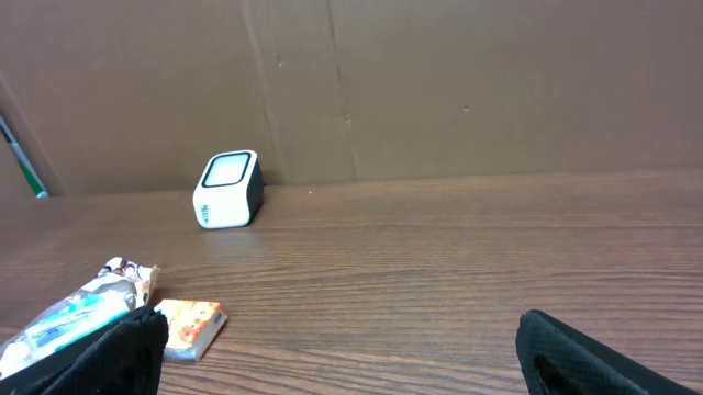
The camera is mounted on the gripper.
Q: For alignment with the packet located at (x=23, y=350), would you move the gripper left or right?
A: Left.
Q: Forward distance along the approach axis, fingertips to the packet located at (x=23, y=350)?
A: Approximately 15.1 cm.
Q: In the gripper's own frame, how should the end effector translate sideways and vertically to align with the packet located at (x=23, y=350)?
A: 28.5 cm left, 18.1 cm down.
